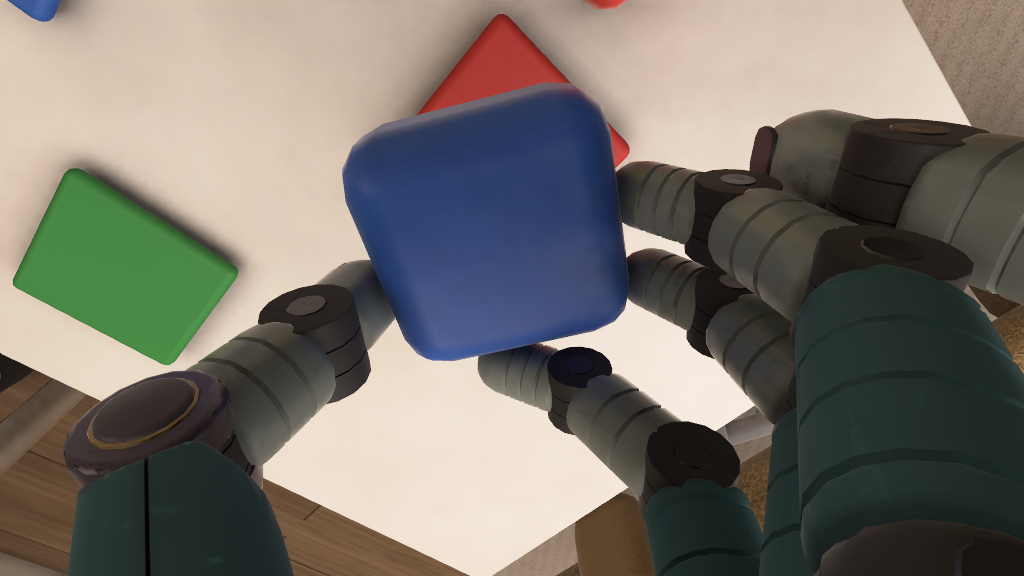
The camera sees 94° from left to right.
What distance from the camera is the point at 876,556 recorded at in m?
0.053

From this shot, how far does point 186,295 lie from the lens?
0.390 m

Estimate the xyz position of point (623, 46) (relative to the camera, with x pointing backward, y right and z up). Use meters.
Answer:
(-0.327, 0.076, 0.164)

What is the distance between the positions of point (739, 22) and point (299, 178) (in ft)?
1.086

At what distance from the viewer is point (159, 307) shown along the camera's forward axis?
15.56 inches

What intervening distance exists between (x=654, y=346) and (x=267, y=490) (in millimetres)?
1783

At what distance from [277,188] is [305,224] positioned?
1.32 inches

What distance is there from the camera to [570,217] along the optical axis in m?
0.159

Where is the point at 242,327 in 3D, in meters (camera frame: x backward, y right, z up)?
(-0.432, -0.243, -0.036)

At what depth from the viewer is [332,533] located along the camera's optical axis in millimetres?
1885

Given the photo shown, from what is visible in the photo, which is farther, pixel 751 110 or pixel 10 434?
pixel 10 434

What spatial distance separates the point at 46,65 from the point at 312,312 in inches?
13.20

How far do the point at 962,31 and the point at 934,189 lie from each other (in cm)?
138.6

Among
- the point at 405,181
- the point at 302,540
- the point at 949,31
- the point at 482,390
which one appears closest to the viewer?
the point at 405,181

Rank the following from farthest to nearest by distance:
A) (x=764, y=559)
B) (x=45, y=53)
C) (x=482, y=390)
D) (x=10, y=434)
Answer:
(x=10, y=434) → (x=482, y=390) → (x=45, y=53) → (x=764, y=559)

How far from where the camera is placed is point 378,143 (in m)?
0.154

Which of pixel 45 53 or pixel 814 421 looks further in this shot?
pixel 45 53

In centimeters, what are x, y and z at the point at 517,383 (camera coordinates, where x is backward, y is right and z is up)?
(-19.7, 0.2, -3.9)

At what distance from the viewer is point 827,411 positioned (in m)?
0.075

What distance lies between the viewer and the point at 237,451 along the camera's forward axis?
0.128 meters

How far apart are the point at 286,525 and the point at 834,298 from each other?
218.9 cm

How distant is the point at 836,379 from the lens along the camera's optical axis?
0.078 m

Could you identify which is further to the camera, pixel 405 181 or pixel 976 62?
pixel 976 62
